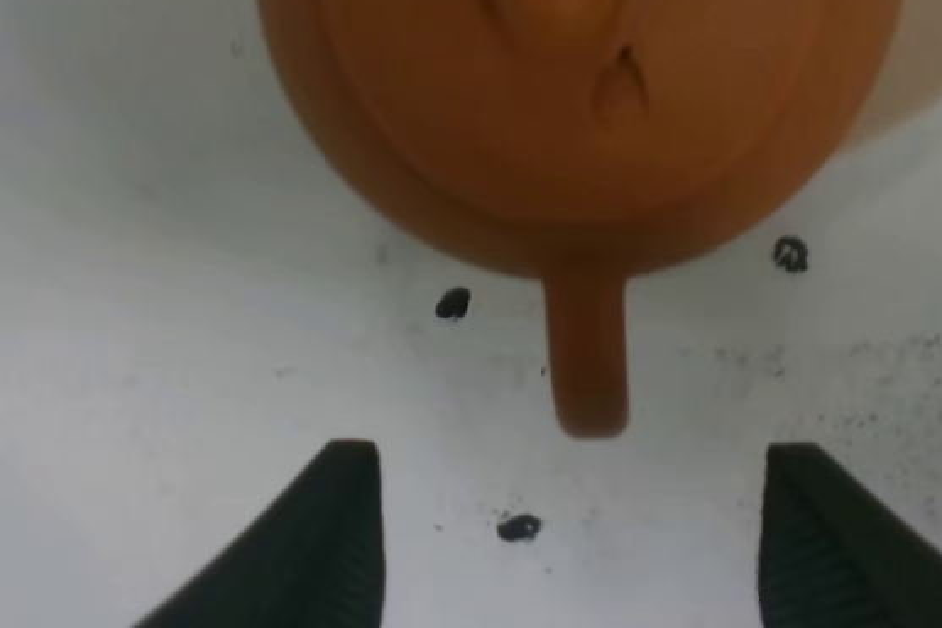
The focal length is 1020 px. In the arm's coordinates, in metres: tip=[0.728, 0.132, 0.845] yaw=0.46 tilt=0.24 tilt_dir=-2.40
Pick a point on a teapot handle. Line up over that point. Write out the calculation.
Teapot handle: at (587, 358)
Spot straight below the gripper: (608, 378)
Gap right in the image ≈ -0.003 m
Gap up in the image ≈ 0.003 m
Image right, in the arm's axes = (cos(yaw), sin(yaw)) = (cos(0.46), sin(0.46)) = (0.896, 0.444)
Image up, in the arm's axes = (-sin(yaw), cos(yaw)) = (-0.444, 0.896)
Move = gap right × image right + gap up × image up = -0.003 × (0.896, 0.444) + 0.003 × (-0.444, 0.896) = (-0.004, 0.001) m
Goal = tip + move = (0.728, 0.132) + (-0.004, 0.001) = (0.724, 0.133) m
Distance to move = √((-0.004)² + 0.001²) = 0.004 m
Lined up already (within 0.02 m)? 0.004 < 0.02, so yes
